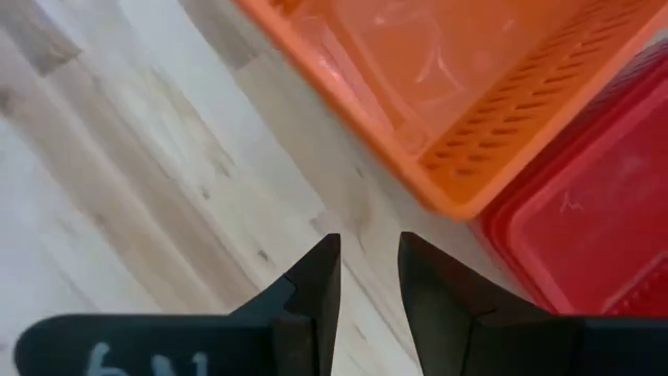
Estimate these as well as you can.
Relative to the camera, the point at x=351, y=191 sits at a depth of 32.0 cm.
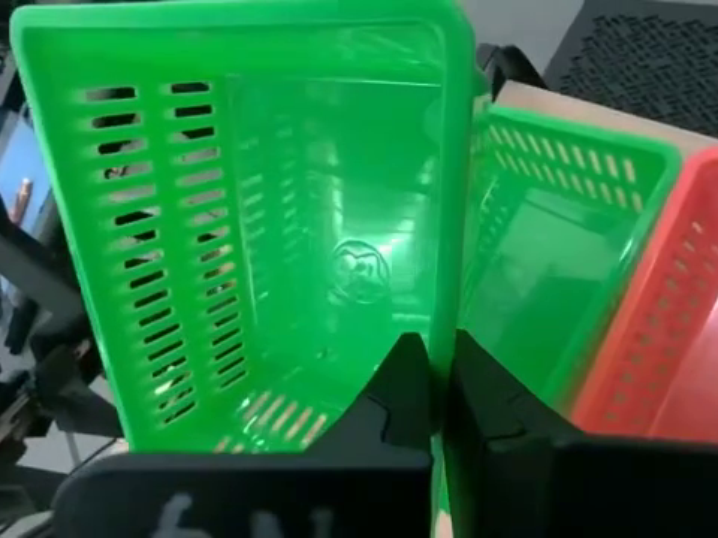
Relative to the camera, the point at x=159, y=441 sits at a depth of 16.4 cm.
